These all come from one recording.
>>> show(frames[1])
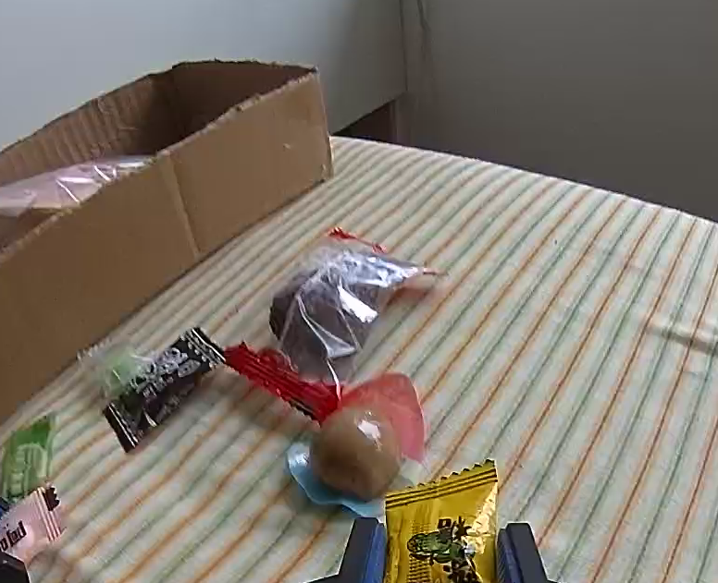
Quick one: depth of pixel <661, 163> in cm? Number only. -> 62.2
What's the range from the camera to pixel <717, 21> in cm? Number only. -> 48.3
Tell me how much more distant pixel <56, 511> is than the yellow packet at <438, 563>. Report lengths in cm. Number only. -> 3.8
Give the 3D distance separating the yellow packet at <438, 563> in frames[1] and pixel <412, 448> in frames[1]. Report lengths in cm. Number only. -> 6.2
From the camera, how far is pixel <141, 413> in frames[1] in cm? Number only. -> 19.3
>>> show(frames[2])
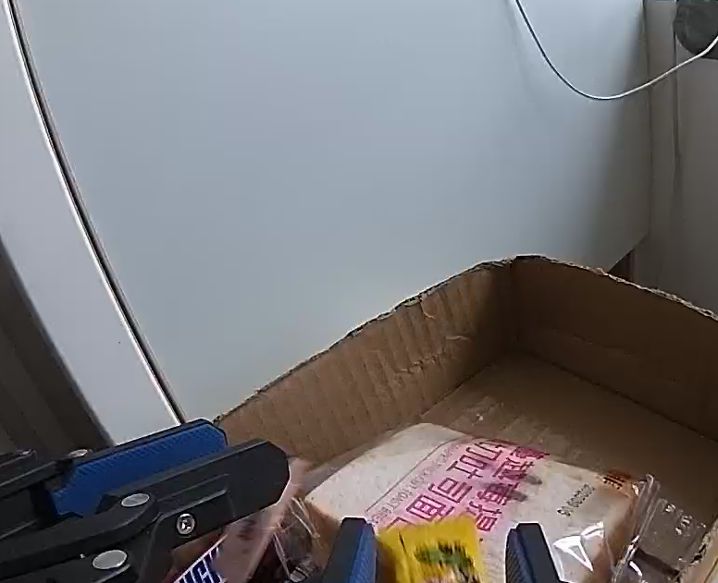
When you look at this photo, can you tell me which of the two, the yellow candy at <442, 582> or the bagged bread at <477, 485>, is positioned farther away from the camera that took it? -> bagged bread
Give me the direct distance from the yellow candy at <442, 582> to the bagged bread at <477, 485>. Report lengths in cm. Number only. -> 5.1
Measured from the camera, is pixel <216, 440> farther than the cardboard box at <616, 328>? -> no
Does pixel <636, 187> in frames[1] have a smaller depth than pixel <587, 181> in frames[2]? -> no
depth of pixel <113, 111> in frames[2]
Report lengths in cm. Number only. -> 24.3
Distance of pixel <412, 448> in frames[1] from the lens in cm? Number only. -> 16.8
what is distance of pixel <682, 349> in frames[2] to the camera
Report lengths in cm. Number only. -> 22.7
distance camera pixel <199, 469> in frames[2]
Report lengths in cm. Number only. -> 13.2
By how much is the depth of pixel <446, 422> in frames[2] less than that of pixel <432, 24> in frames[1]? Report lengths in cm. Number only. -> 44.7
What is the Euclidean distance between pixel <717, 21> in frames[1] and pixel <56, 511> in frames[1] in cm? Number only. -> 68.9
